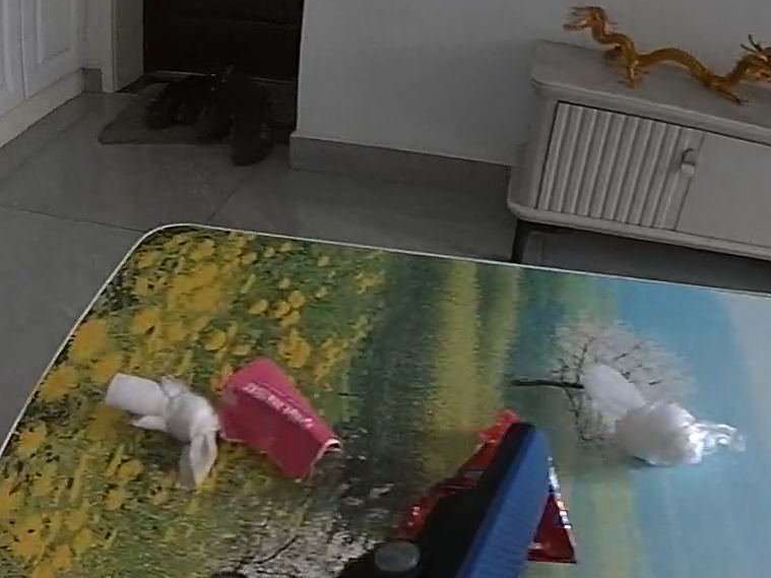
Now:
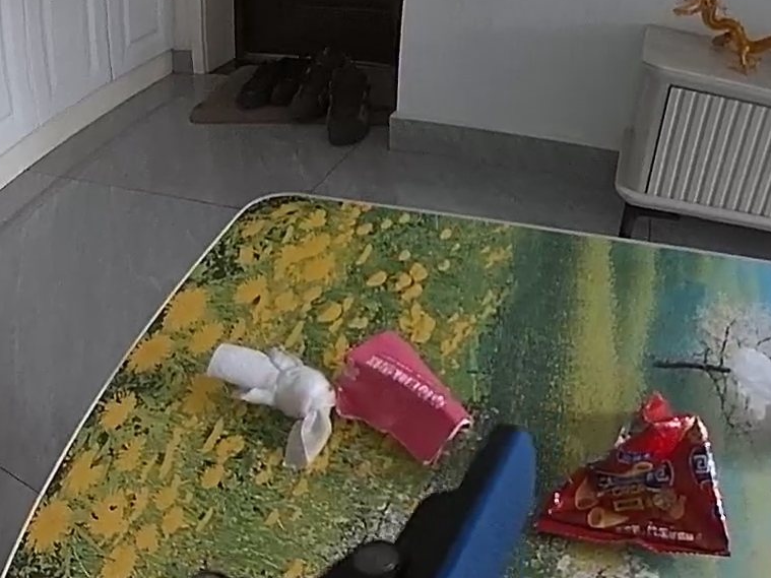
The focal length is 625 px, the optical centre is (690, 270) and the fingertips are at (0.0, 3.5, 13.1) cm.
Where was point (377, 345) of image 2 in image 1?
[254, 372]
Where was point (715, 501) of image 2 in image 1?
[559, 512]
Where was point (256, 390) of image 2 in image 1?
[149, 417]
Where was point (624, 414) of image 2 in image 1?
[480, 432]
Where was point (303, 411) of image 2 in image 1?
[190, 436]
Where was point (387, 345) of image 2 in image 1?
[263, 372]
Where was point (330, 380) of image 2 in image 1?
[214, 405]
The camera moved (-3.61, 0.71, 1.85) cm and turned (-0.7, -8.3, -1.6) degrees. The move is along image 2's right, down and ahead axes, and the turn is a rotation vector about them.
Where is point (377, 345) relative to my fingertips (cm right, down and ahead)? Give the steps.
In image 1: (254, 372)
Lens distortion: too large to triangulate
Depth ≈ 28.4 cm
Right of the camera ≈ -15.7 cm
Down from the camera ≈ 3.8 cm
From the fingertips = (right, down, depth) − fingertips = (-15.7, 3.8, 28.4) − (0.0, 3.5, 13.1) = (-15.7, 0.3, 15.3) cm
Between the fingers? no
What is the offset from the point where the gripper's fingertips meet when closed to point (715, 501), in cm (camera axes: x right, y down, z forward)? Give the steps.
In image 1: (559, 512)
Lens distortion: too large to triangulate
Depth ≈ 26.6 cm
Right of the camera ≈ 1.1 cm
Down from the camera ≈ 10.3 cm
From the fingertips = (right, down, depth) − fingertips = (1.1, 10.3, 26.6) − (0.0, 3.5, 13.1) = (1.1, 6.8, 13.5) cm
Between the fingers? no
